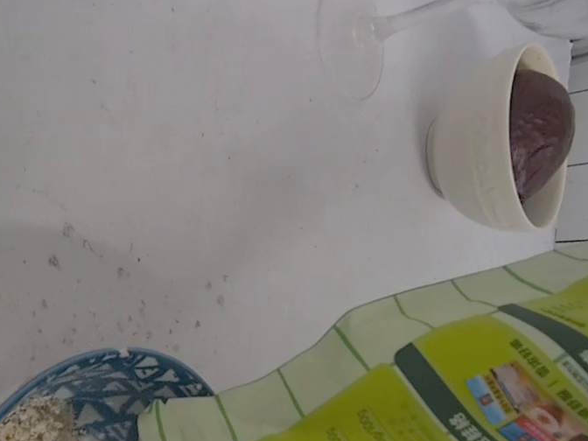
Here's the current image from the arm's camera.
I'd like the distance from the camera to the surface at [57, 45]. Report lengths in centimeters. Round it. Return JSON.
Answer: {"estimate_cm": 22}
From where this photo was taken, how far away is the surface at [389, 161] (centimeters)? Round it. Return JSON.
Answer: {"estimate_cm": 43}
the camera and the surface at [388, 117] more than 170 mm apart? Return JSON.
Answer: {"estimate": true}
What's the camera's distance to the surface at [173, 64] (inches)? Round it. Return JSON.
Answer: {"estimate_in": 11}
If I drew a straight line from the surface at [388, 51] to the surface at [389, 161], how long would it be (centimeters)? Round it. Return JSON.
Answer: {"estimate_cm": 7}
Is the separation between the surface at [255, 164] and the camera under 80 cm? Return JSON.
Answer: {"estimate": true}
